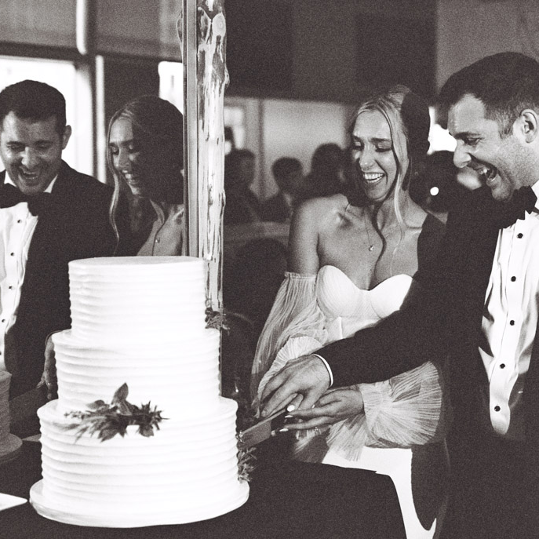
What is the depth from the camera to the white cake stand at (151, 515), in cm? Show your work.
Opposite edges: (29, 501), (241, 505)
True span across the line of sight ≈ 37.7 cm
Span in pixels = √((241 − 29)² + (505 − 501)²) = 212 px
Focal length ≈ 890 px
Depth = focal length × true span ÷ span in pixels = 890 × 37.7 ÷ 212 = 158.3 cm
